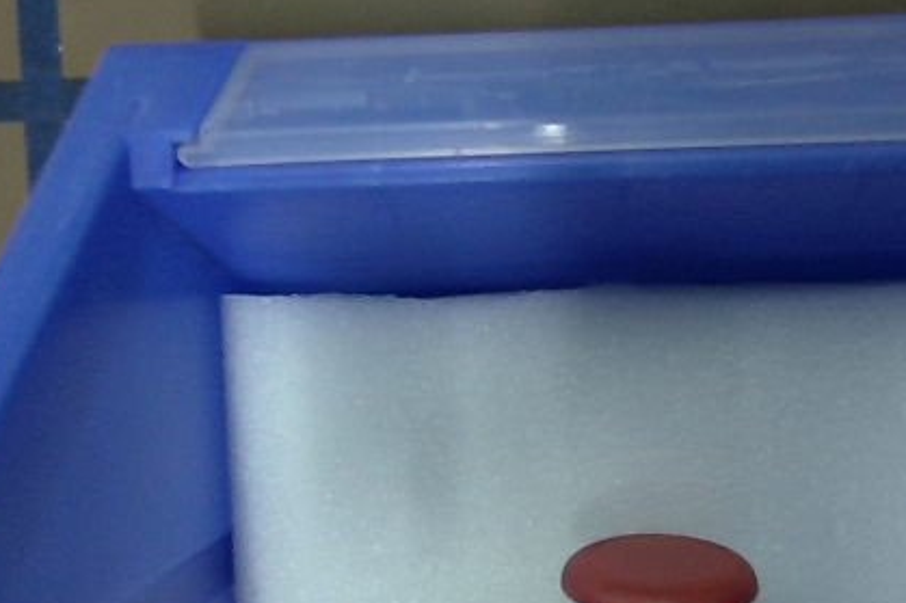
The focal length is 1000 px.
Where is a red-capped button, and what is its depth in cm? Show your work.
Location: (654, 584)
Edges: (563, 587), (757, 587)
Size in pixels = 757 - 563 = 194 px
Actual size ≈ 3.9 cm
Distance from the camera = focal length · actual size / size in pixels = 1000 · 3.9 / 194 = 20.1 cm
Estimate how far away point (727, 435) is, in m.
0.222
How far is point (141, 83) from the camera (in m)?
0.200
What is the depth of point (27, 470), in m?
0.161
